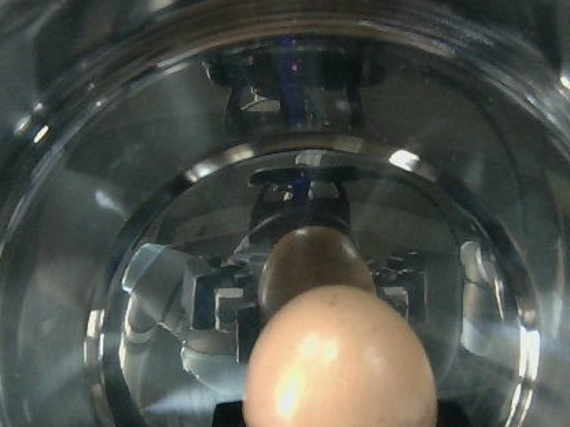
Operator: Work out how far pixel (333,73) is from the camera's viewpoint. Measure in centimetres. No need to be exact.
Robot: ~17 centimeters
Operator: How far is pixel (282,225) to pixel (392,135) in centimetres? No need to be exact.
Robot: ~4 centimeters
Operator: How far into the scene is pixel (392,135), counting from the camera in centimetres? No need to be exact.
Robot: ~18 centimeters
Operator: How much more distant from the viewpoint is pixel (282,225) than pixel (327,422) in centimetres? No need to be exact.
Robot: ~6 centimeters
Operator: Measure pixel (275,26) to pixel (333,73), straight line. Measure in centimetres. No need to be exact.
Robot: ~2 centimeters
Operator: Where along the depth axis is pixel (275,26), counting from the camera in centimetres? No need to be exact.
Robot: ~15 centimeters
